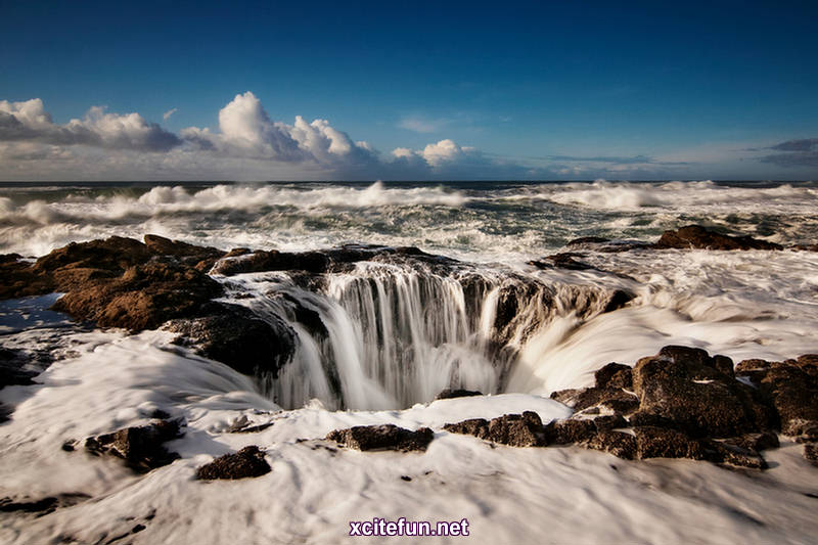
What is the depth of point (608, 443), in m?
2.832
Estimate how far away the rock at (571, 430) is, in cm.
300.4
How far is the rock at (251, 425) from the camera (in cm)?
335.9
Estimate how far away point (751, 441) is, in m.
2.801
